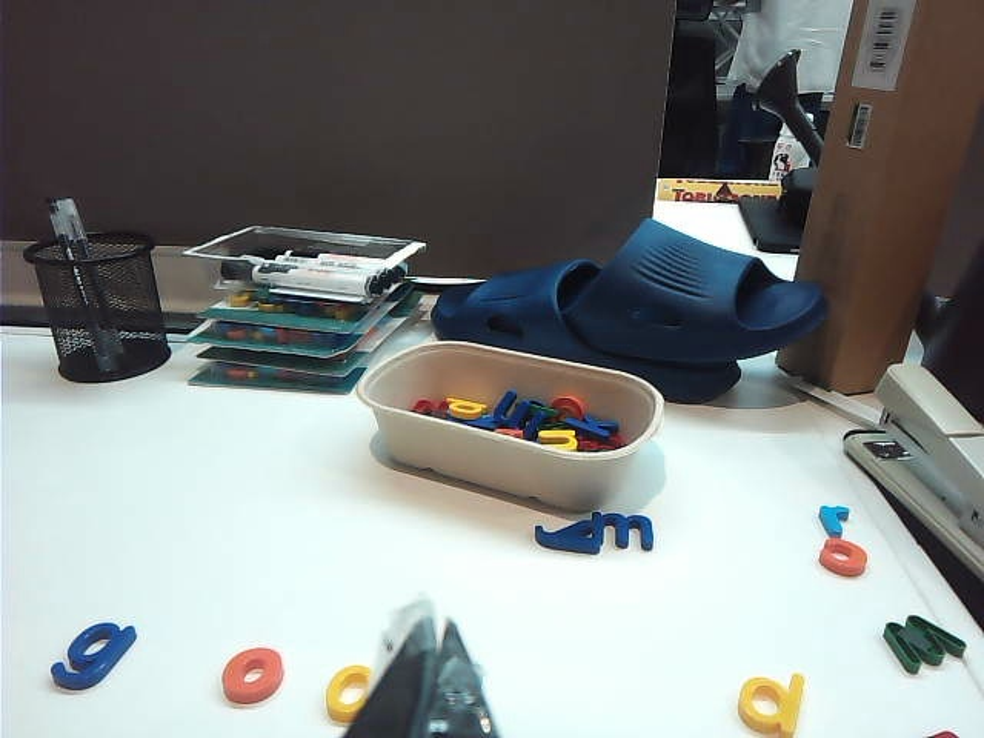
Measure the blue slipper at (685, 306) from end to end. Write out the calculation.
True span: about 14.6 cm
Endpoints: (594, 273), (788, 344)
Apparent span = sqrt((788 - 594)^2 + (344 - 273)^2) = 207 px
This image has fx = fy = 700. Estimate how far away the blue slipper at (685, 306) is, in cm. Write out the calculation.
Distance = focal length * true span / apparent span = 700 * 14.6 / 207 = 49.4 cm
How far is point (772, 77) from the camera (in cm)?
60.8
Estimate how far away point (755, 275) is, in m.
0.540
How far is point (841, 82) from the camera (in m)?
0.494
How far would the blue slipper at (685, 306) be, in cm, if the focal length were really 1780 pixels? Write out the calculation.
Distance = focal length * true span / apparent span = 1780 * 14.6 / 207 = 125.5 cm
